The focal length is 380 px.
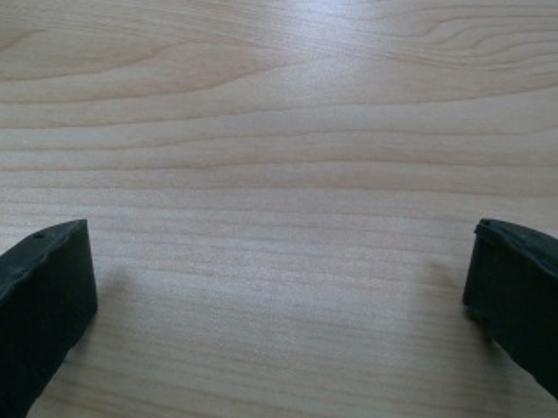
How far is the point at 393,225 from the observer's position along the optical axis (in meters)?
0.110

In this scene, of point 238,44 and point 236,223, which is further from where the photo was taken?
point 238,44

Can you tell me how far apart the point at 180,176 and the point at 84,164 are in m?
0.030

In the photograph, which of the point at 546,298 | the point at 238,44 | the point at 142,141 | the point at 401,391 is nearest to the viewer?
the point at 546,298

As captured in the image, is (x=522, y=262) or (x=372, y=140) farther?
(x=372, y=140)

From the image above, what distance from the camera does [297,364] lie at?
9.1 centimetres

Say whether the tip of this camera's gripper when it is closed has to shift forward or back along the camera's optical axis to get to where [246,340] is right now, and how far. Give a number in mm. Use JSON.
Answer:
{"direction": "back", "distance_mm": 20}

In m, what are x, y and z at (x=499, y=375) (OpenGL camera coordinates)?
(0.052, -0.040, -0.094)

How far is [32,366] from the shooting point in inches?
2.43

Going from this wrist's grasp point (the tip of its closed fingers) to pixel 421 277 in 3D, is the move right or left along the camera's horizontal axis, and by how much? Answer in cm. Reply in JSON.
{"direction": "right", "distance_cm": 3.8}

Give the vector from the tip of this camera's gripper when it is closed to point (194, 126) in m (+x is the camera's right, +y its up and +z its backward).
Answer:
(-0.026, 0.033, -0.007)

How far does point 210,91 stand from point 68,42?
2.31 inches

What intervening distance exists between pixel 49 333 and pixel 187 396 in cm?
3.6

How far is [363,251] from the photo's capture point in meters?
0.105

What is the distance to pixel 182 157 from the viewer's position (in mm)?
114

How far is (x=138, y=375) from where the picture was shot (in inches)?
3.43

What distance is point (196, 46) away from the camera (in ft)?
0.445

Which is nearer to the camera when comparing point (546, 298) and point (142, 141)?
point (546, 298)

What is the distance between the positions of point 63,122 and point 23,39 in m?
0.046

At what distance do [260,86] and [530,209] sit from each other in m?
0.090

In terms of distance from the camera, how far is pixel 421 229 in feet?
0.360

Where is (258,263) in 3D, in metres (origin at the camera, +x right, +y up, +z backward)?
(-0.006, -0.015, -0.102)

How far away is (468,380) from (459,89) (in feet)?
0.304

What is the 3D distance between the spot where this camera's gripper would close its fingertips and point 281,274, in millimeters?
16

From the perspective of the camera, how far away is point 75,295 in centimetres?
7.4

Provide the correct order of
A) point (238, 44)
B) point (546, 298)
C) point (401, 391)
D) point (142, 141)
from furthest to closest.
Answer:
point (238, 44), point (142, 141), point (401, 391), point (546, 298)

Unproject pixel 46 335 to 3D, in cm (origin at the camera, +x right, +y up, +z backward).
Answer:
(-4.2, -2.3, -6.5)
